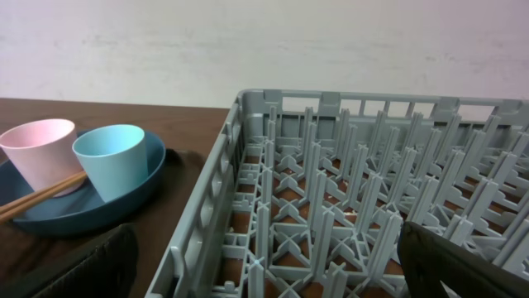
The lateral move that lines the hand up with the pegged grey rack located at (318, 176) is 5.4 centimeters to the right.
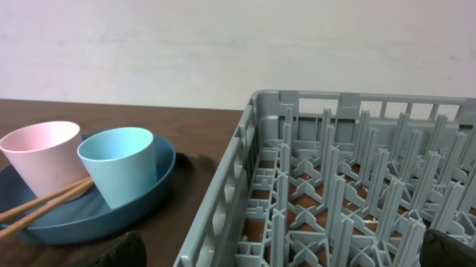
The lateral move that lines the hand up with the plate located at (82, 221) is 18.7 centimeters to the left.
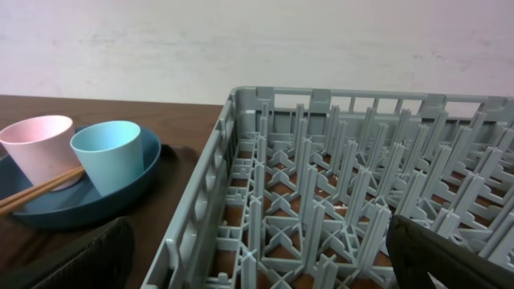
The lateral move that lines the hand up with the light blue cup located at (106, 160) is 16.5 centimeters to the left.
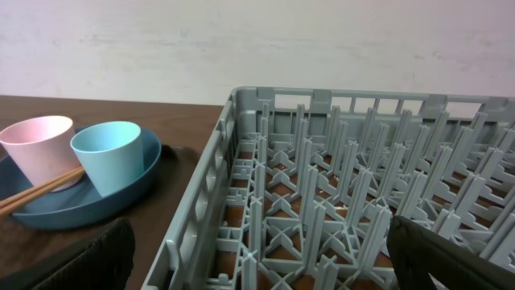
The lateral move that lines the hand up with the light blue cup located at (115, 169) is 16.1 centimeters to the left.
